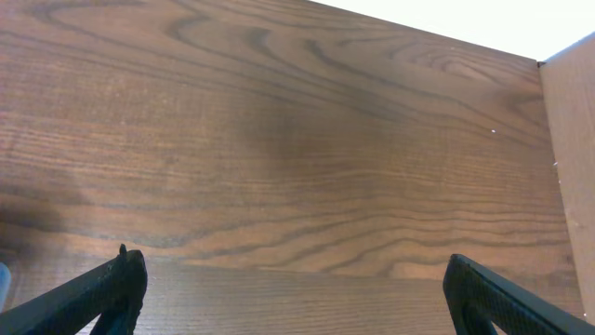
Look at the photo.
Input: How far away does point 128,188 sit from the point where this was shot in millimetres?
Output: 298 mm
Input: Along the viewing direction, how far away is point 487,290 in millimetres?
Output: 75 mm
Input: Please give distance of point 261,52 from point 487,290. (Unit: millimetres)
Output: 357 mm
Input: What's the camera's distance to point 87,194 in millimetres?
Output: 288 mm
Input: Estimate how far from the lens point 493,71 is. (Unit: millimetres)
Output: 466 mm
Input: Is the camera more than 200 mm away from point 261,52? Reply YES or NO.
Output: YES
